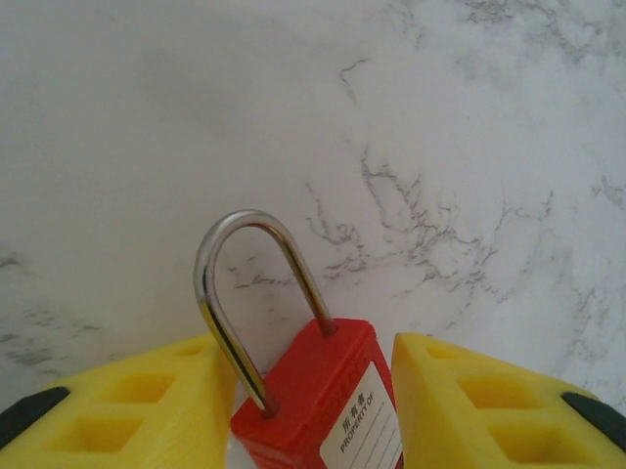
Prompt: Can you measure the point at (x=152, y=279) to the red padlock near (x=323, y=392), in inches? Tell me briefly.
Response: Close to 2 inches.

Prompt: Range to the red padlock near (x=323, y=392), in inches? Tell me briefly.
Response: About 3 inches from the camera.

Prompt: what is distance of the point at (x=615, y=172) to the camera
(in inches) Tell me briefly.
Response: Roughly 11 inches.

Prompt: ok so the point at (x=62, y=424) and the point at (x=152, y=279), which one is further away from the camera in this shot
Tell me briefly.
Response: The point at (x=152, y=279).

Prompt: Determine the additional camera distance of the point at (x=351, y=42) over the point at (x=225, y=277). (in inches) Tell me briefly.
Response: by 1 inch

